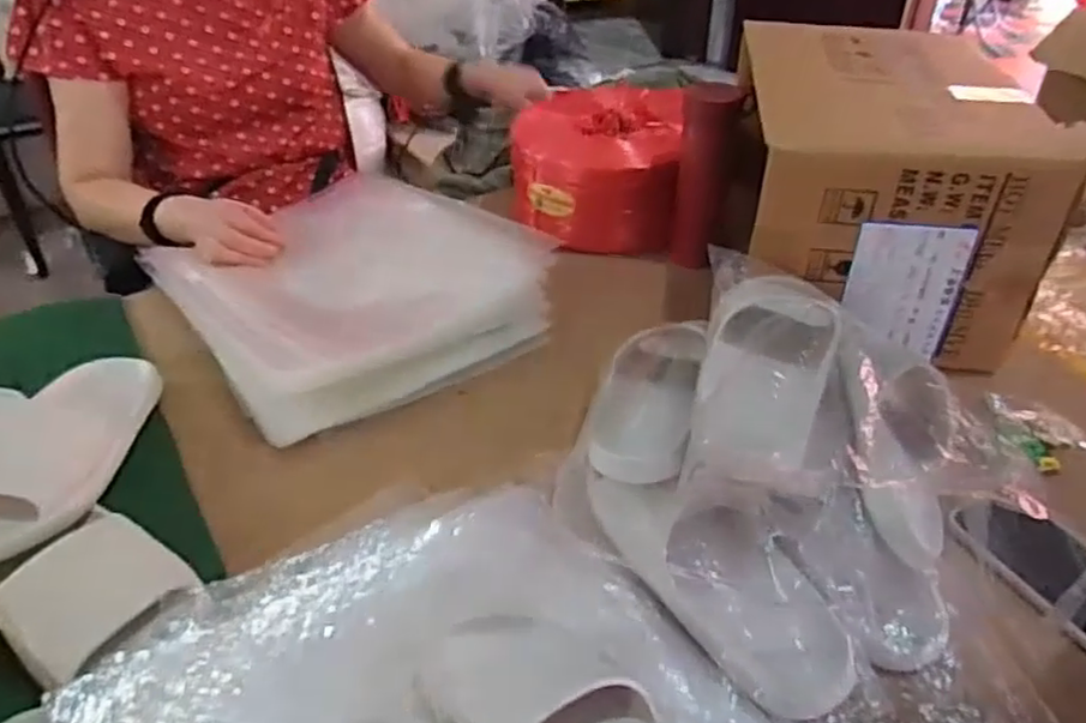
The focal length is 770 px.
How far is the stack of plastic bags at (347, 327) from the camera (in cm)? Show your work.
Edge pixels: (219, 368), (552, 243)
True span ~ 39.9 cm
Span in pixels = sqrt((552 - 219)**2 + (368 - 243)**2) = 356 px
Distance from the camera = focal length * true span / span in pixels = 770 * 39.9 / 356 = 86.3 cm
